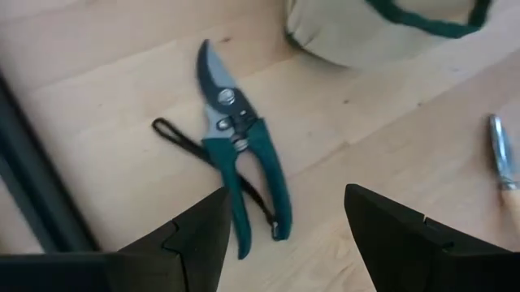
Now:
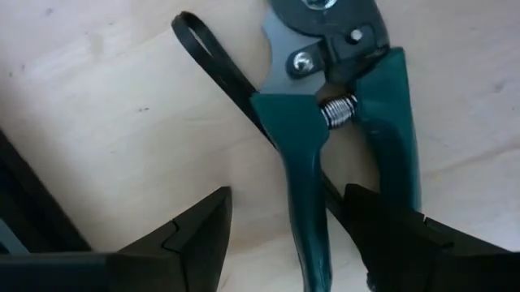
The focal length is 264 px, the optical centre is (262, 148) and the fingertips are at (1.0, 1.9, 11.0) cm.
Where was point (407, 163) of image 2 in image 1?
[276, 167]
